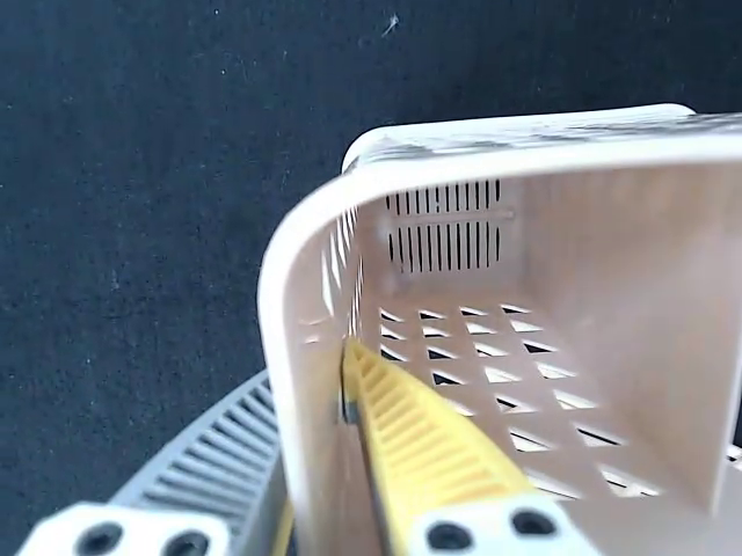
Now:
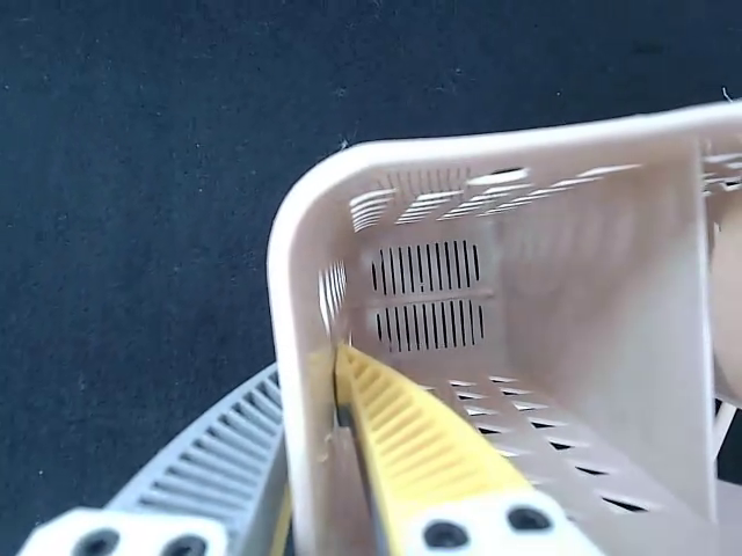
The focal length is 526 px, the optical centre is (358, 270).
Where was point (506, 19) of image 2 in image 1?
out of view
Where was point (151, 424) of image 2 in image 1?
[195, 327]
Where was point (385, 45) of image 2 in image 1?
out of view
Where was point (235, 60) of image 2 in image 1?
out of view
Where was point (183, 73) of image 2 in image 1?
out of view
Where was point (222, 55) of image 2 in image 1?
out of view
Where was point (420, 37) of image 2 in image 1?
out of view
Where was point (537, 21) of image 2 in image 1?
out of view
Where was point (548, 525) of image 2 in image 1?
on the gripper
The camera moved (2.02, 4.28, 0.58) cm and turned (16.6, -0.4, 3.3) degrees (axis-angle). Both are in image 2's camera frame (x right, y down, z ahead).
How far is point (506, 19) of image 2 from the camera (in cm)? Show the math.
In image 1: out of view, so can't triangulate
Estimated depth ≈ 26.4 cm
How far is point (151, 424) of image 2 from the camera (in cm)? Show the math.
In image 1: (195, 327)
Lens distortion: small
Corrected for the turn = (195, 327) rotated by (-16.6, 0.4, -3.3) degrees = (194, 501)
Parallax in y = 501 − 424 = 77 px
Pixels from centre = 501 − 270 = 231 px
Depth = (focal length × move down − pixels from centre × move ahead) / parallax = (526 × 4.28 − 231 × 0.58) / 77 = (2251.28 − 133.98) / 77 = 2117.3 / 77 = 27.5 cm
